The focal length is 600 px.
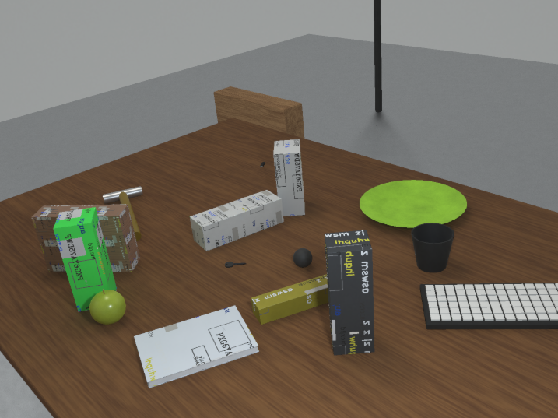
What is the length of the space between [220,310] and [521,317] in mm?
566

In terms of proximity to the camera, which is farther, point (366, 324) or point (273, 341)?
point (273, 341)

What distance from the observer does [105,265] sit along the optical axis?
124.9 centimetres

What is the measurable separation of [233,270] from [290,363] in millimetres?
343

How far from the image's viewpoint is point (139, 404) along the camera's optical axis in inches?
39.71

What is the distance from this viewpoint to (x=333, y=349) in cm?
106.6

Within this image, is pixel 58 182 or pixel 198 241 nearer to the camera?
pixel 198 241

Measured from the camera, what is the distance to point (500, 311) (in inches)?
43.76

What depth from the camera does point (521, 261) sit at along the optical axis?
1.28 metres

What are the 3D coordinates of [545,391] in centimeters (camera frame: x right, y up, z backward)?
(42.1, -28.9, -95.1)

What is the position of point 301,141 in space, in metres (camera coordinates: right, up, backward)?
(0.076, 0.227, -2.030)

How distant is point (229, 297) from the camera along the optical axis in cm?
126.0

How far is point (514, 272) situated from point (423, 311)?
0.785 ft

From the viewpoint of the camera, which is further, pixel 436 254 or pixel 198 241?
pixel 198 241

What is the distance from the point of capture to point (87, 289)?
1.24 metres

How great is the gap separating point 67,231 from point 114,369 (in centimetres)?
28.5

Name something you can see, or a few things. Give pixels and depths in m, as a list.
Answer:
- ball (303, 258): 1.311 m
- keyboard (507, 306): 1.124 m
- book (194, 345): 1.109 m
- box (290, 300): 1.172 m

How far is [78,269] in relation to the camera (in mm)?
1219
